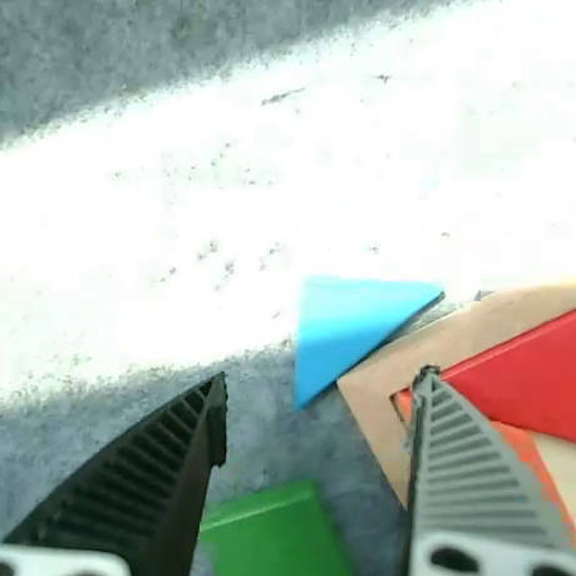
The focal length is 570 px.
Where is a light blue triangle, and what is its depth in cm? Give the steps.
Position in the image: (348, 316)
Endpoints: (311, 277), (371, 350)
Apparent size = √((371 - 311)² + (350 - 277)²) = 94 px
Actual size ≈ 2.4 cm
Depth = focal length · actual size / apparent size = 570 · 2.4 / 94 = 14.6 cm
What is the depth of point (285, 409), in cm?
15.6
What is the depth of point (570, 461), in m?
0.150
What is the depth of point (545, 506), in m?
0.083
